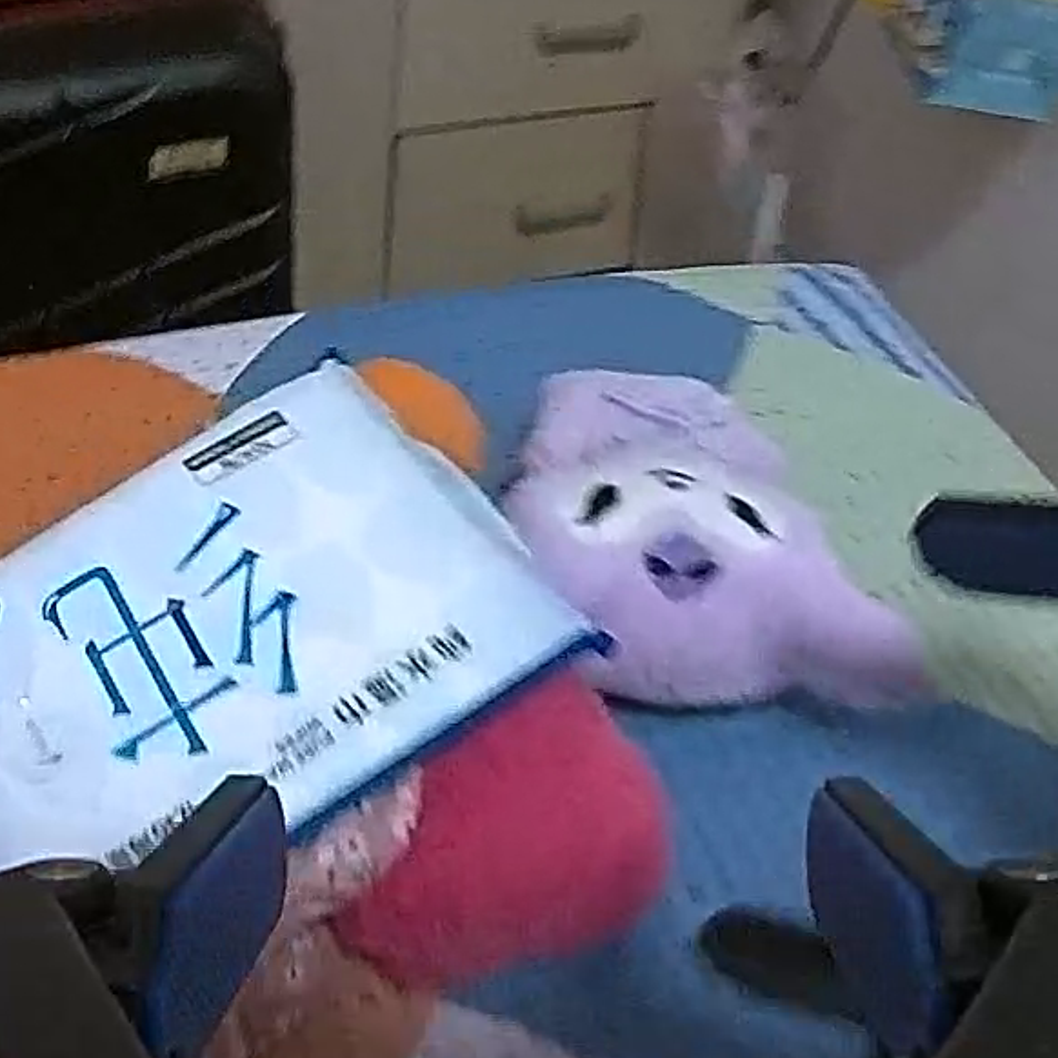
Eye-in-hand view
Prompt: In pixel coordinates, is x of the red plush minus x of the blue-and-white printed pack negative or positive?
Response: Positive.

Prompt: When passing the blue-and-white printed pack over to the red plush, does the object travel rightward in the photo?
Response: Yes.

